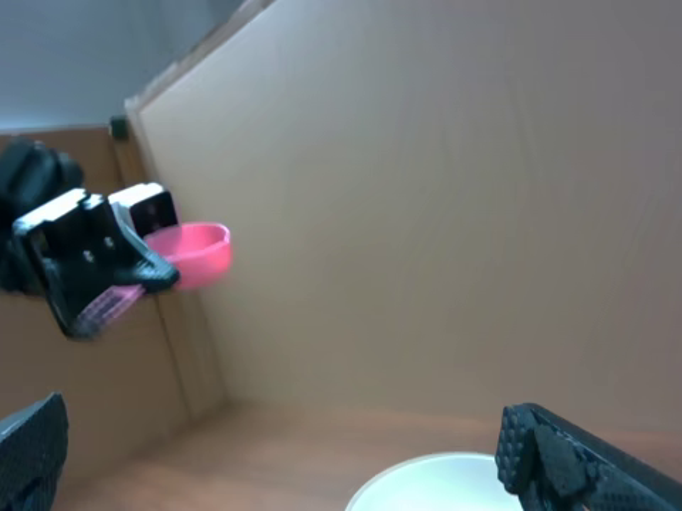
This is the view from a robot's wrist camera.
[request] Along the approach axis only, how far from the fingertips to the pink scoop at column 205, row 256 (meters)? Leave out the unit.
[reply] 0.254
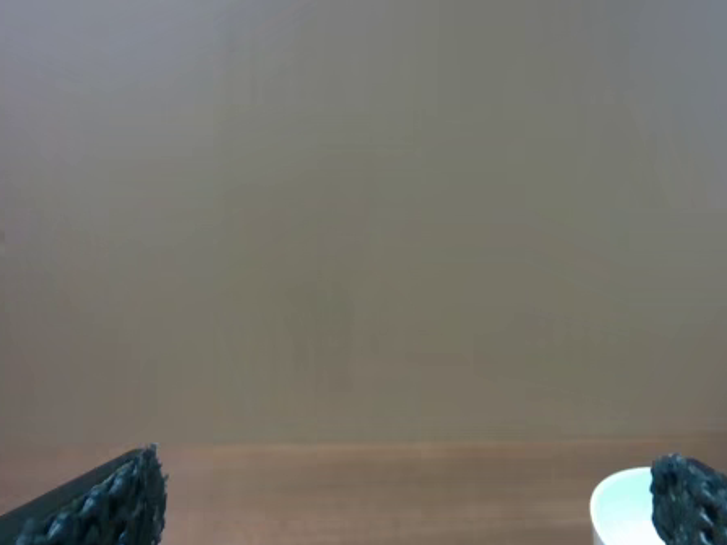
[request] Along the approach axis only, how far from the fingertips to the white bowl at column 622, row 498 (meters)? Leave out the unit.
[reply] 0.223
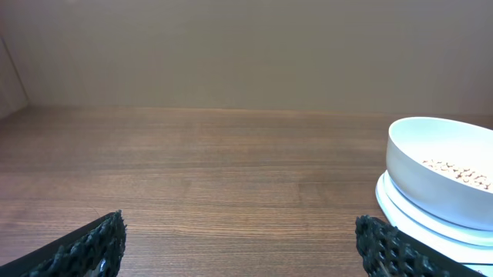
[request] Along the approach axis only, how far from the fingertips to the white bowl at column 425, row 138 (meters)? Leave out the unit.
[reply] 0.252
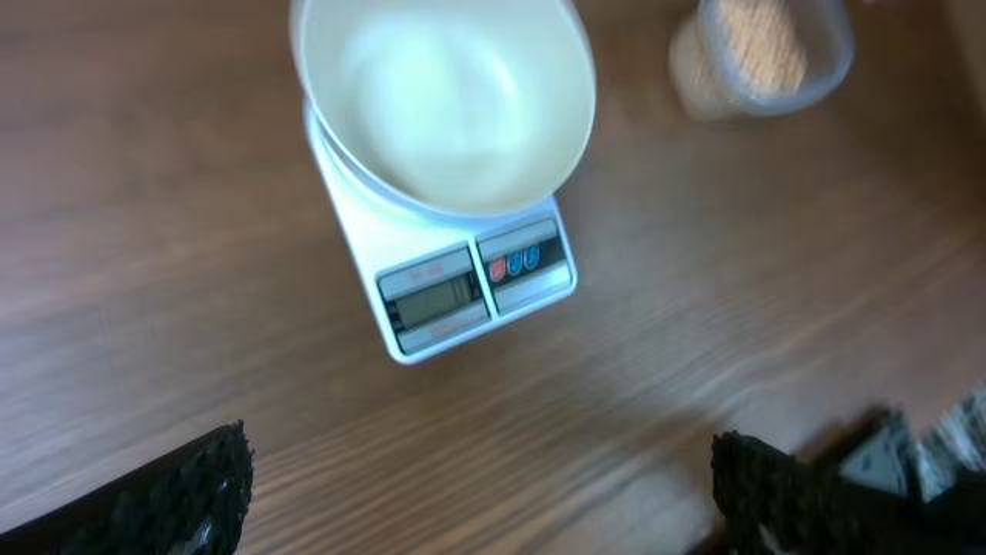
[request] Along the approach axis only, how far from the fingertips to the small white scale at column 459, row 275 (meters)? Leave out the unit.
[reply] 0.236
